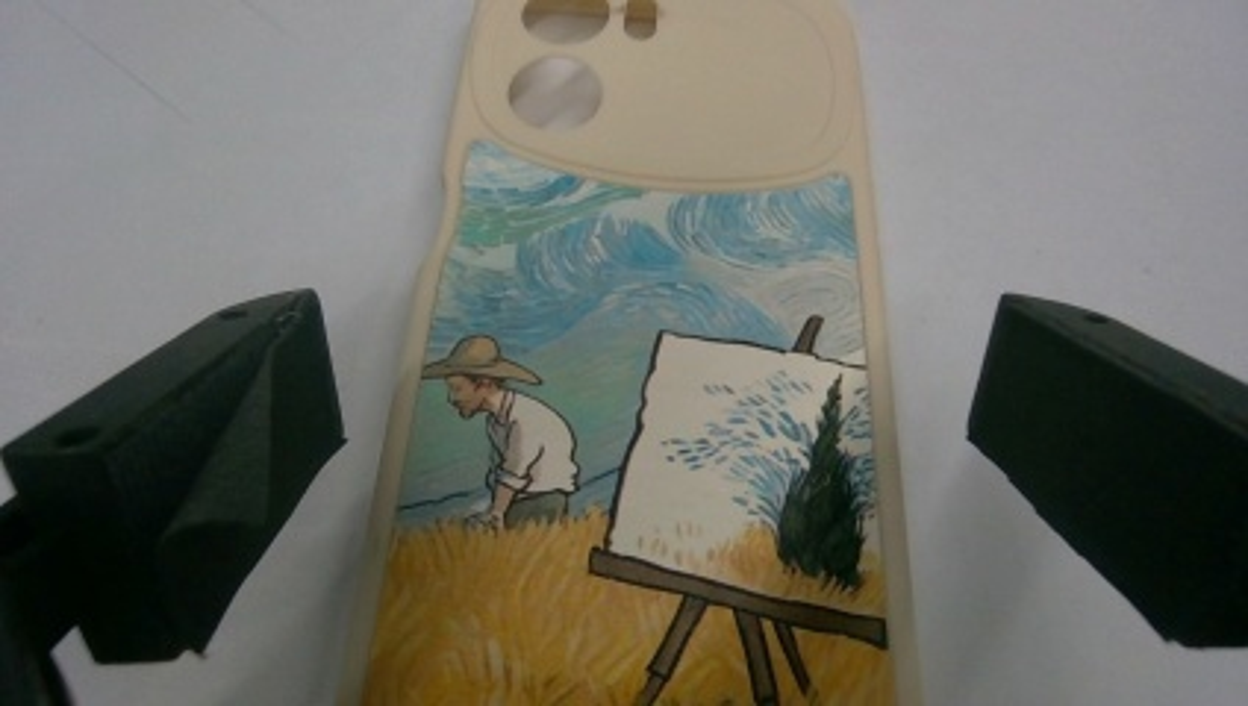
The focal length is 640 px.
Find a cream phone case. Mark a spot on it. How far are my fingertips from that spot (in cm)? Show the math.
Where the fingertips would meet: pixel (652, 326), depth ≈ 10.8 cm
Cream phone case: pixel (640, 533), depth ≈ 9.5 cm
Forward = object depth - fingertip depth = 9.5 - 10.8 = -1.3 cm
Right of the fingertips ≈ -0.2 cm
Down from the fingertips ≈ 3.1 cm
Total distance = √(forward² + right² + down²) = √((-1.3)² + (-0.2)² + 3.1²) = 3.4 cm
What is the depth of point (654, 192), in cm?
11.9
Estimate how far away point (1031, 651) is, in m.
0.10
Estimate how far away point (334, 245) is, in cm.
12.5
